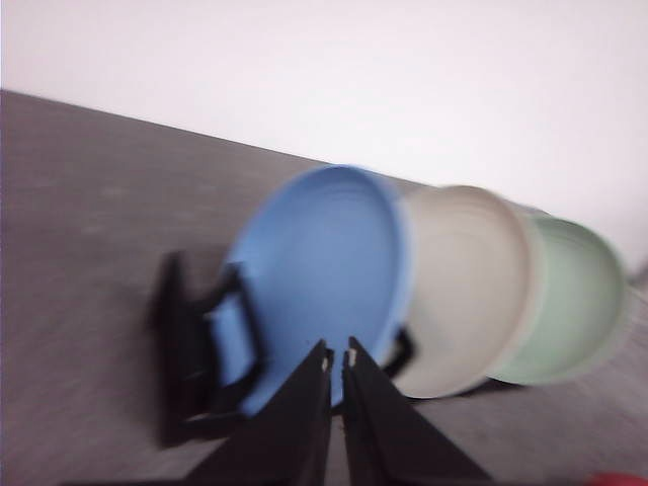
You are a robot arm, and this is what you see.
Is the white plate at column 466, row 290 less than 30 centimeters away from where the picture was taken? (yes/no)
no

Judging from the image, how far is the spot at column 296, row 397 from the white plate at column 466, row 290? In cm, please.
Close to 36.2 centimeters.

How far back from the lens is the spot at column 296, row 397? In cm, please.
Depth: 9.1 centimeters.

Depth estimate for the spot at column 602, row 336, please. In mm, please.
Roughly 462 millimeters from the viewpoint.

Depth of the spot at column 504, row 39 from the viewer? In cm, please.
Estimated at 78.7 centimeters.

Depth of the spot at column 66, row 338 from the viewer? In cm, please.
That's 35.7 centimeters.

